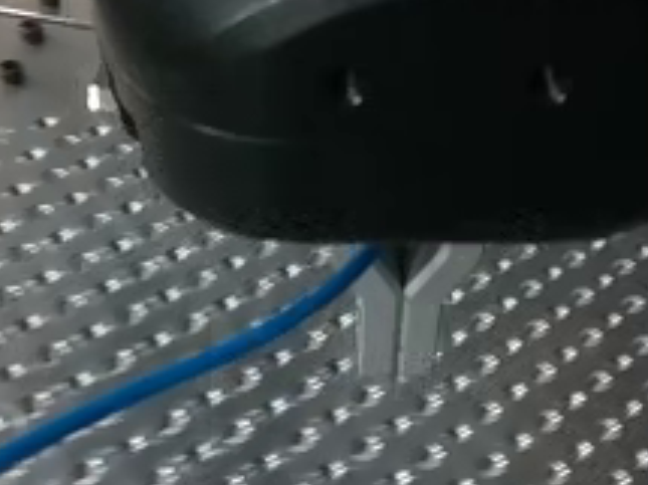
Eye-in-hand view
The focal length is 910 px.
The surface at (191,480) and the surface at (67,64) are 20.5cm apart.
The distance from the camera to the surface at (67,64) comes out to 39.0cm.
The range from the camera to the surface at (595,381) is 31.3cm.
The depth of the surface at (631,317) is 33.7cm.
